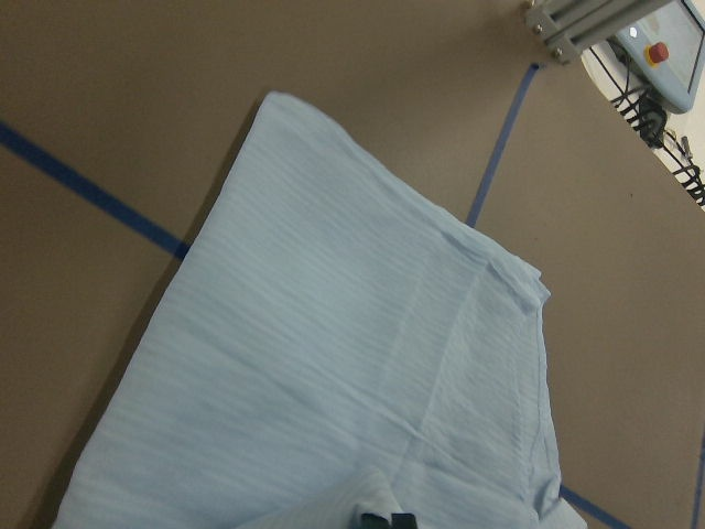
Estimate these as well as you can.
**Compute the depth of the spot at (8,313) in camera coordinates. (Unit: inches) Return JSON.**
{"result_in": 10.1}

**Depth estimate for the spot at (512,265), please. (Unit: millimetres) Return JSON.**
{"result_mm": 451}

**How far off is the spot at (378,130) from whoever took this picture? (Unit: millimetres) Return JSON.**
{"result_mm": 396}

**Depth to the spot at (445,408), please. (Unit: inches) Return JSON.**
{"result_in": 15.1}

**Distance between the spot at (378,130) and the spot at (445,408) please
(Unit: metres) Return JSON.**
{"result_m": 0.218}

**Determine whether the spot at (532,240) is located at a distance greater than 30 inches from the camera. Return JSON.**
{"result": false}

